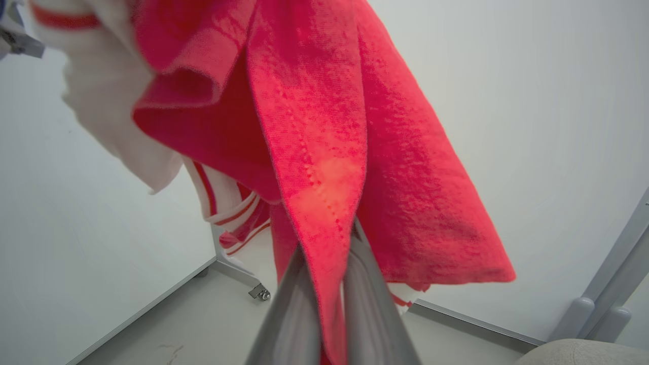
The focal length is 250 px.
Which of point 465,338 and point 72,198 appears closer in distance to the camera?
point 72,198

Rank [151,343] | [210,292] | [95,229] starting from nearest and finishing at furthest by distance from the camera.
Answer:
[95,229], [151,343], [210,292]

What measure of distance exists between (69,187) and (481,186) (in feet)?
2.601

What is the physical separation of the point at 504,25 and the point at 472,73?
8.9 cm

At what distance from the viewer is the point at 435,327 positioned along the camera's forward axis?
691 mm

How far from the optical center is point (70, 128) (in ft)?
1.303

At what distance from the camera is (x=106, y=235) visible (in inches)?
18.94

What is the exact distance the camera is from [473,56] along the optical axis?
0.459 meters

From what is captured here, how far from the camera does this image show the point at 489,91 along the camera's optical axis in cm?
47.0

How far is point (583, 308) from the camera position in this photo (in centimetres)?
50.5

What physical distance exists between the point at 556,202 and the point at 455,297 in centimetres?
33.0

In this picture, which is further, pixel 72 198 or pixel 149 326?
pixel 149 326

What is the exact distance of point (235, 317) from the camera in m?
0.684

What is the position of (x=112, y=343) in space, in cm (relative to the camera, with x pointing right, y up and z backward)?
(-52.7, -40.3, -58.6)

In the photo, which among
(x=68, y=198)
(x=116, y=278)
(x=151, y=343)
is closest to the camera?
(x=68, y=198)

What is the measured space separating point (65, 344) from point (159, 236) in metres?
0.257

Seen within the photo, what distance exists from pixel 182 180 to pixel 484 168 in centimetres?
70.2

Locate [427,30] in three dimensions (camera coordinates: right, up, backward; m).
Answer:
(0.201, 0.294, -0.472)

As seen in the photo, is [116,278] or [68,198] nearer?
[68,198]

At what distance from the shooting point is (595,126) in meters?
0.423

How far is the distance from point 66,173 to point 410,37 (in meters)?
0.677

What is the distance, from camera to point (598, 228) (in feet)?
1.527

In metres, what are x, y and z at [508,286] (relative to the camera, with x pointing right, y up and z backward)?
(0.437, -0.249, -0.573)
